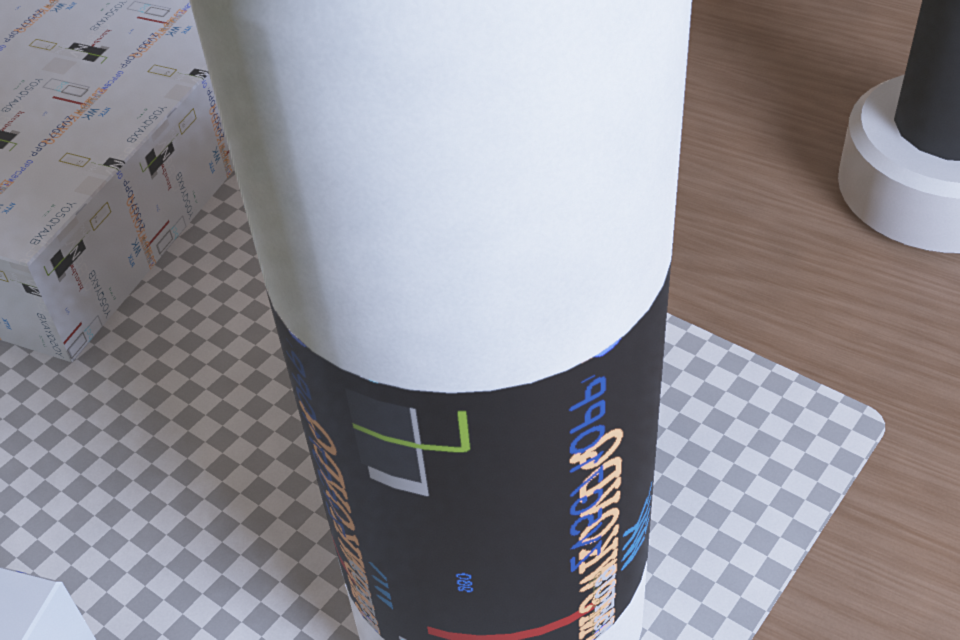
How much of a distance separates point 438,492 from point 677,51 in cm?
10.5

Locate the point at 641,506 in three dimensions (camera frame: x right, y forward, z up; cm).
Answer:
(4.0, 29.8, -4.6)

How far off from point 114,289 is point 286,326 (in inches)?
9.57

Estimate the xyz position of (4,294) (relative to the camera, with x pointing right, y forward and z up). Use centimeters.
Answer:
(-17.2, 43.6, 0.9)

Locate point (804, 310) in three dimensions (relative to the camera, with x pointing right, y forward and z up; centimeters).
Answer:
(12.1, 44.9, 0.4)

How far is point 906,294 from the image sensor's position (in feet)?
1.483

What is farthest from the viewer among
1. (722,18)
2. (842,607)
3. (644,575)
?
(722,18)

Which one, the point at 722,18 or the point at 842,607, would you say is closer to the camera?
the point at 842,607

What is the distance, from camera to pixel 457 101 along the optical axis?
0.593 ft

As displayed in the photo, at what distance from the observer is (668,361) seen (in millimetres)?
436

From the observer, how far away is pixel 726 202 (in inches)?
19.40

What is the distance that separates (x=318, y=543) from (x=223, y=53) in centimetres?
22.9

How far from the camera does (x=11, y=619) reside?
299mm

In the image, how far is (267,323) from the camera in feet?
1.512

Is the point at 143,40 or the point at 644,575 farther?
the point at 143,40

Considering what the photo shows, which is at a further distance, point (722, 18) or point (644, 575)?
point (722, 18)

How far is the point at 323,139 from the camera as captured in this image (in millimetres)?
191

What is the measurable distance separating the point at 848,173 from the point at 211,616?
11.48 inches

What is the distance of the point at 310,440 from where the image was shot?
27.9 cm

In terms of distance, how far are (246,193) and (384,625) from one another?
0.457 feet

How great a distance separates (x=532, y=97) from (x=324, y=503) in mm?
153

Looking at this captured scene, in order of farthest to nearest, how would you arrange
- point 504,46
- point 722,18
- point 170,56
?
point 722,18
point 170,56
point 504,46

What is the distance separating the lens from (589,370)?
0.236 meters
